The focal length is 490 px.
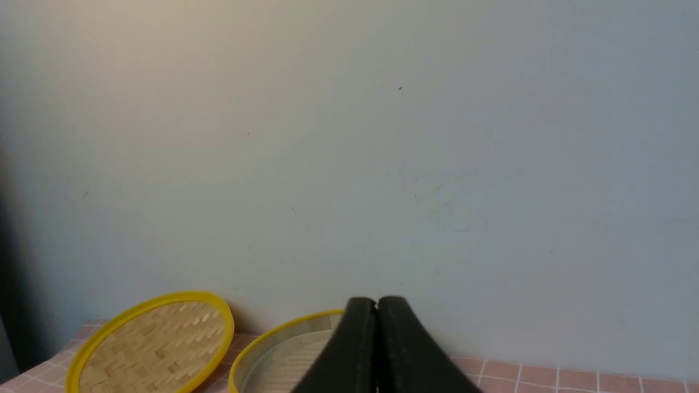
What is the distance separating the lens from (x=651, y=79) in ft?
1.43

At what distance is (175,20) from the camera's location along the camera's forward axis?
57.6 centimetres

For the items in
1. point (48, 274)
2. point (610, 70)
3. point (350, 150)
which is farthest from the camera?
point (48, 274)

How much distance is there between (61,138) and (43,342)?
0.41m

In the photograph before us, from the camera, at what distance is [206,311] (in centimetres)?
64.2

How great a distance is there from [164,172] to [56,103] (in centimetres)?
18.6

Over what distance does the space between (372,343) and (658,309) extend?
0.51 m

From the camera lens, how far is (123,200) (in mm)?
694

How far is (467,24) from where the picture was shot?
473 mm

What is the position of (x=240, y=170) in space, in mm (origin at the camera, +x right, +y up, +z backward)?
(-148, 43, -610)

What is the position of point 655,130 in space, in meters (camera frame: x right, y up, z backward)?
(0.267, 0.068, -0.450)

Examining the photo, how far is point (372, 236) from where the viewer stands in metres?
0.57

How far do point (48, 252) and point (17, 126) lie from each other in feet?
0.66

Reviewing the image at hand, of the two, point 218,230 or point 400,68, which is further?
point 218,230

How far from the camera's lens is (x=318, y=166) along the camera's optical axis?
57.3 cm

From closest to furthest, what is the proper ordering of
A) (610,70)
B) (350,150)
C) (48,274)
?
(610,70), (350,150), (48,274)

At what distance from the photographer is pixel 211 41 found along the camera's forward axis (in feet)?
1.88

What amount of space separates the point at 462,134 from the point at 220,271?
1.228ft

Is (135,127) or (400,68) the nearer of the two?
(400,68)

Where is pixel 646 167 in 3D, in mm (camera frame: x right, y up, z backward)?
(266, 35, -463)

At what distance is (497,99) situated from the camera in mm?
485

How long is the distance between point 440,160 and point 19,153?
0.63 m

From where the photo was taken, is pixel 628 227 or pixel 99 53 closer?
pixel 628 227
